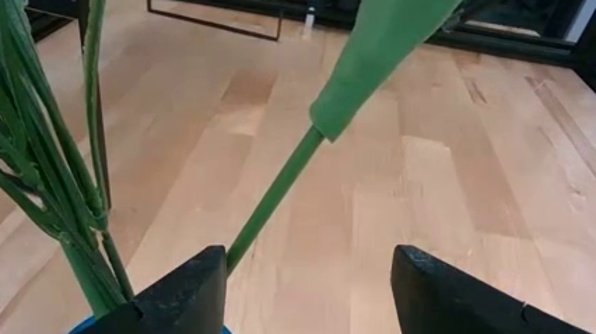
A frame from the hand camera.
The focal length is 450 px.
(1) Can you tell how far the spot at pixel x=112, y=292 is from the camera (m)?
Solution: 0.108 metres
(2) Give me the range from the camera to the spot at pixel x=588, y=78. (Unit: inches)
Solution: 27.7 inches
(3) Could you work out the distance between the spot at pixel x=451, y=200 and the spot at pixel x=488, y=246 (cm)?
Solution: 5.4 centimetres
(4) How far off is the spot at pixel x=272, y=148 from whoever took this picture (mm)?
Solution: 417 millimetres
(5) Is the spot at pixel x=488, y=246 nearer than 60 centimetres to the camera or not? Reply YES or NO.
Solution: YES
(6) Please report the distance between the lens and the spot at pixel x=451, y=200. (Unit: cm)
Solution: 39.6 centimetres
